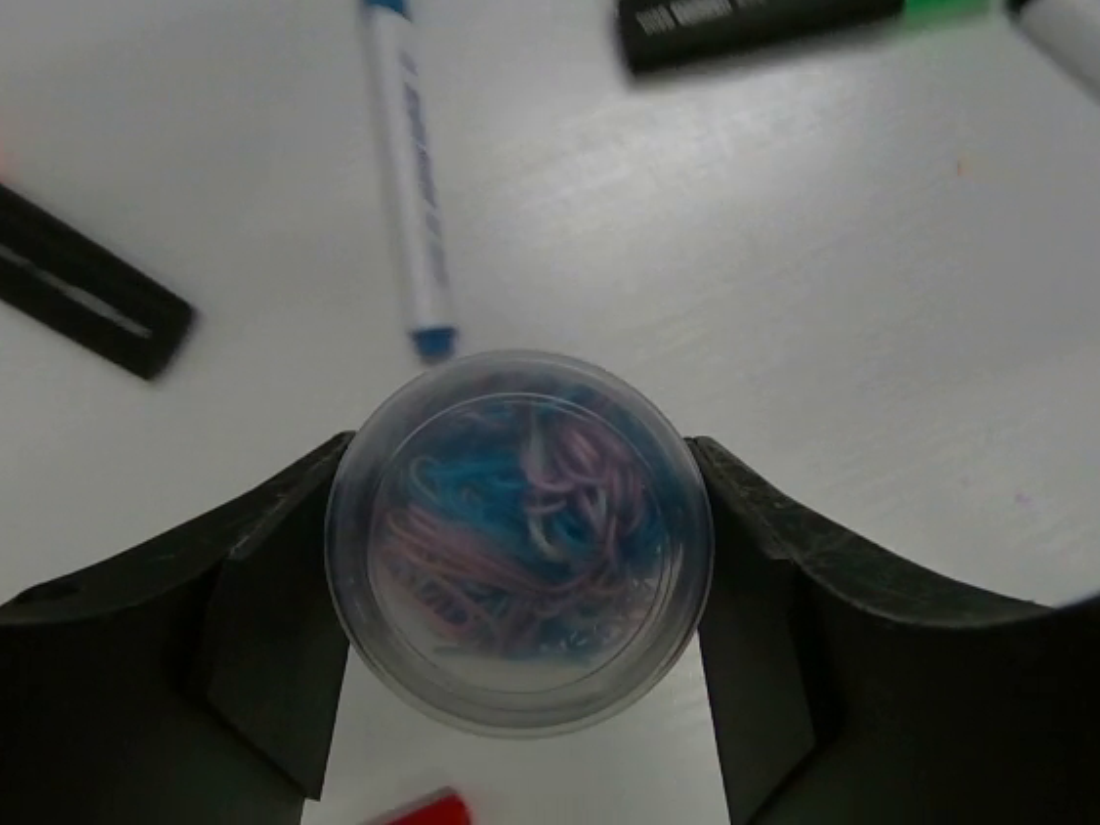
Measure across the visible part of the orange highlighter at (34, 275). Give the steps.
Physical size: about 2.6 cm
Edge pixels: (17, 307), (66, 222)
Size in pixels = sqrt((66 - 17)^2 + (307 - 222)^2) = 98 px
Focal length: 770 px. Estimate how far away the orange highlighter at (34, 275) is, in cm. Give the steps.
Distance from the camera = focal length * physical size / size in pixels = 770 * 2.6 / 98 = 20.4 cm
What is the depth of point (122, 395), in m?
0.213
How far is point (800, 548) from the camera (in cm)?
8.8
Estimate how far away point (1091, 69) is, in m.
0.208
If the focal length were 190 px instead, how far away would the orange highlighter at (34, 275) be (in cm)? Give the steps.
Distance from the camera = focal length * physical size / size in pixels = 190 * 2.6 / 98 = 5.0 cm
